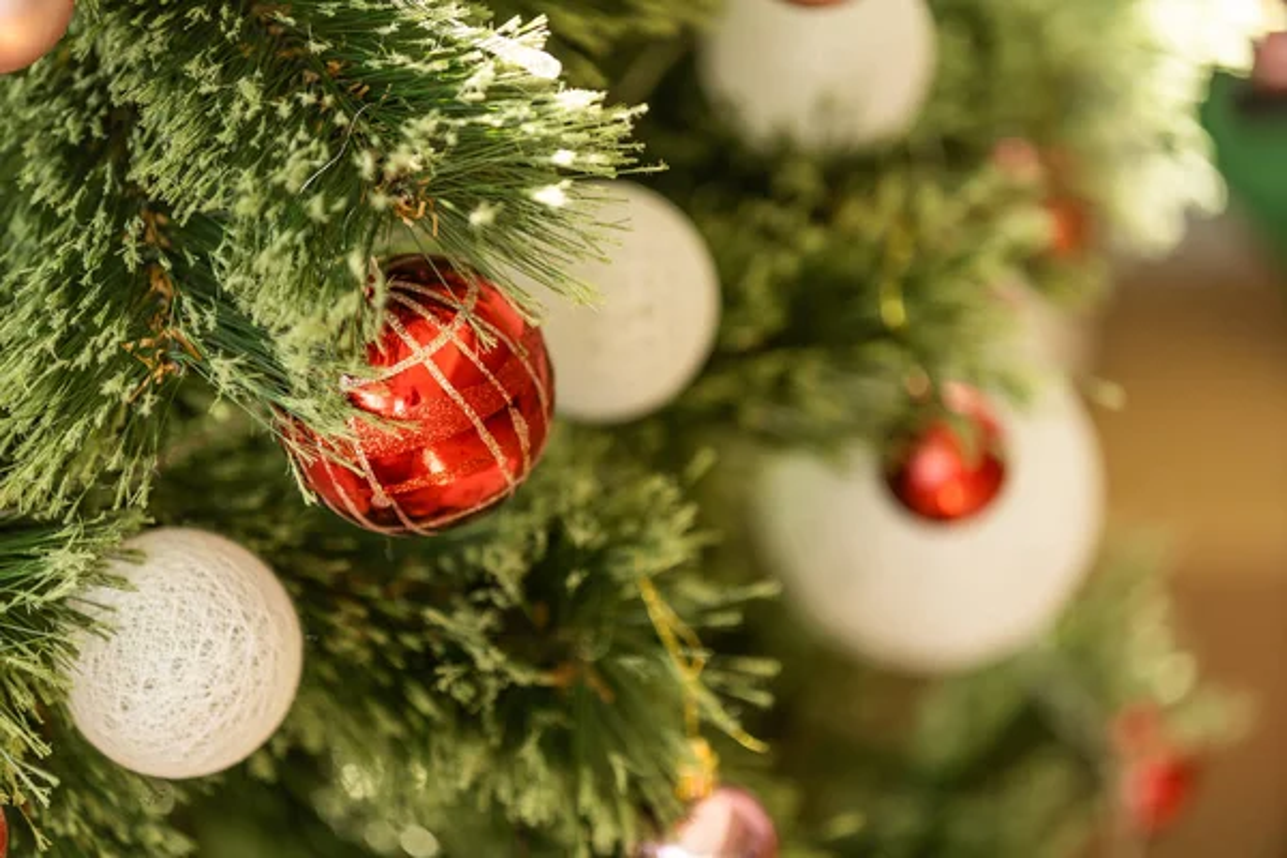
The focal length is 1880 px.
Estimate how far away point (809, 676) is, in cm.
77.5
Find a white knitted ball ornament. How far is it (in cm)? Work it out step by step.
Position in the image: (187, 657)
Edges: (138, 771), (237, 545)
Apparent size = √((237 − 138)² + (771 − 545)²) = 247 px
True size ≈ 5.7 cm
Depth = focal length × true size / apparent size = 1880 × 5.7 / 247 = 43.4 cm
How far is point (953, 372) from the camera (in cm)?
58.0
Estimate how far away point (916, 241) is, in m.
0.592
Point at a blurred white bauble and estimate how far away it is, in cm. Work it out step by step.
Position in the image: (936, 560)
Edges: (786, 582), (1099, 513)
Apparent size = √((1099 − 786)² + (582 − 513)²) = 321 px
True size ≈ 11.3 cm
Depth = focal length × true size / apparent size = 1880 × 11.3 / 321 = 66.2 cm
